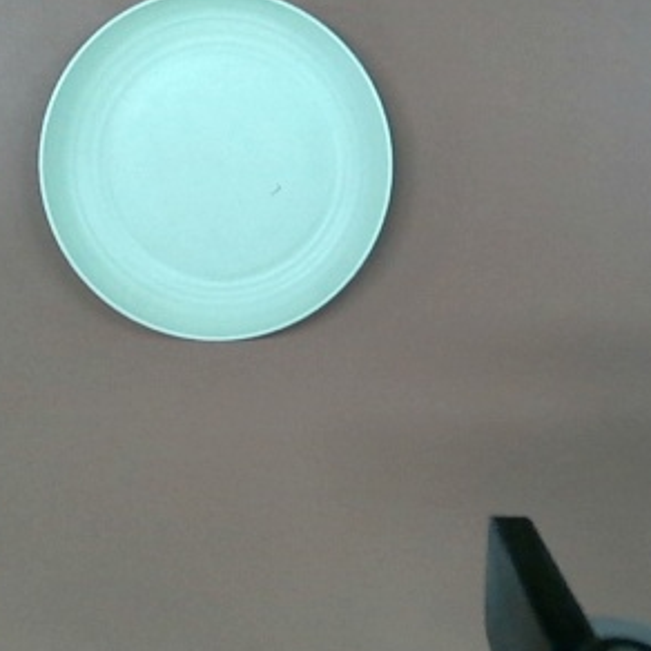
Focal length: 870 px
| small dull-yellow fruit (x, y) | Can't see any small dull-yellow fruit. |
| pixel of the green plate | x=217, y=166 |
